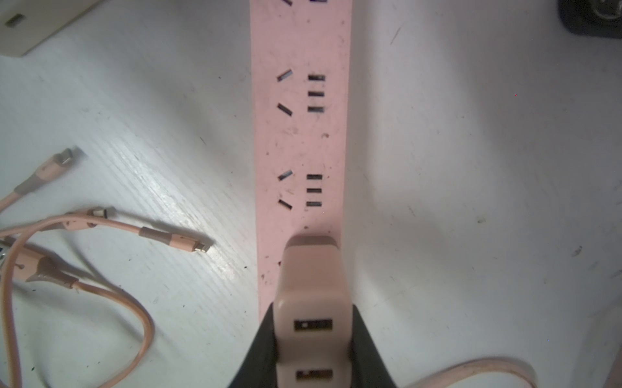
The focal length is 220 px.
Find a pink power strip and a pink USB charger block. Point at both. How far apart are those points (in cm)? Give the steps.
Pink power strip: pixel (299, 134), depth ≈ 8.7 cm
Pink USB charger block: pixel (311, 292), depth ≈ 6.5 cm
Offset in the image plane ≈ 4.9 cm
Depth offset = 8.7 - 6.5 = 2.2 cm
Total distance = √(offset in the image plane² + depth offset²) = √(4.9² + 2.2²) = 5.4 cm
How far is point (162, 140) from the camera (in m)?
0.110
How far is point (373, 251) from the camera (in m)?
0.127
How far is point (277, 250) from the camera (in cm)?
9.5
